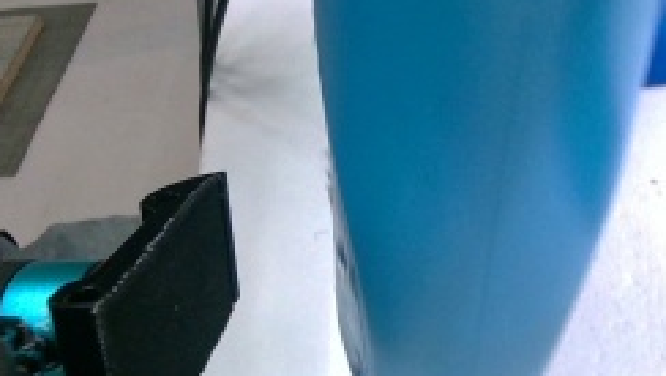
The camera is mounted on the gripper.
Q1. From this vantage point, how far off is the spot at (4, 137)?
A1. About 134.6cm

Q2. How far from the camera would you say the spot at (61, 88) is?
A2. About 144.0cm

Q3. What's the distance to the spot at (83, 309) from the camera position?
A3. About 6.5cm

